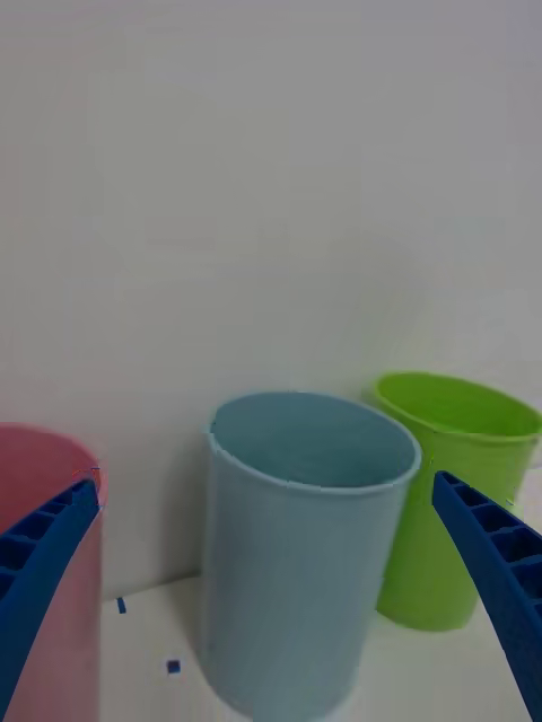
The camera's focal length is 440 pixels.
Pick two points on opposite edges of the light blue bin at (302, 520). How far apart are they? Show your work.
True size ≈ 14.0 cm
Opposite edges: (204, 554), (386, 561)
Size in the image = √((386 − 204)² + (561 − 554)²) = 182 px
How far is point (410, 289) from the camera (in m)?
0.497
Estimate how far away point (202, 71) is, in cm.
33.6
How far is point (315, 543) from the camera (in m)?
0.287
